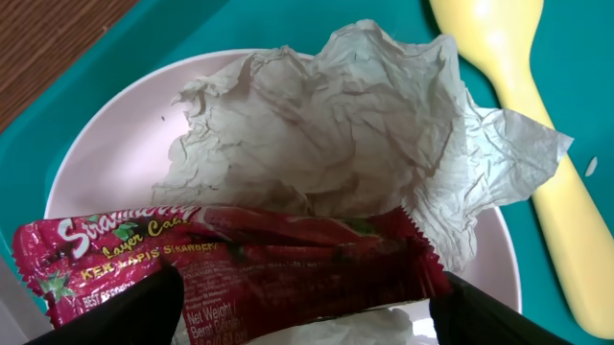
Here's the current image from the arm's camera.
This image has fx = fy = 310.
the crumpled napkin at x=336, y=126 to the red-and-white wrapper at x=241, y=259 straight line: 5.1 cm
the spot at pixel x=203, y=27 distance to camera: 12.6 cm
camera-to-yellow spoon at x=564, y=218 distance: 11.2 cm
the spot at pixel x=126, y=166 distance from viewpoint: 13.4 cm
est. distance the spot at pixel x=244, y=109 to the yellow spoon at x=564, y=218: 12.1 cm
